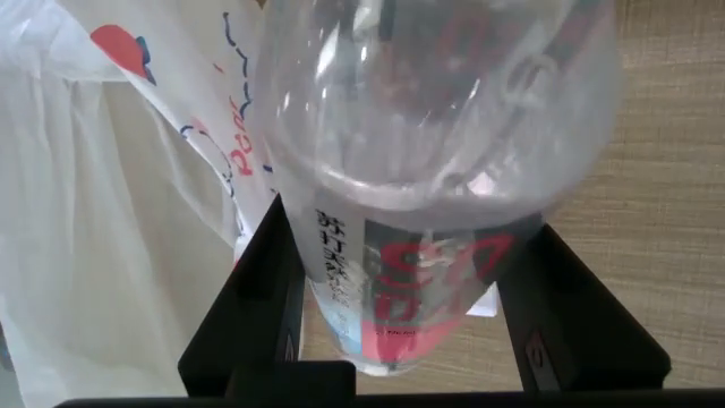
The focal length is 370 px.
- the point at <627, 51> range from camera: 20.2cm.
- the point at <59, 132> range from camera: 26.8cm.
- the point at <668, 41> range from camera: 19.5cm.
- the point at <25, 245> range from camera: 25.2cm.
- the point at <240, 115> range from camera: 20.4cm.
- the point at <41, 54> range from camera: 24.4cm.
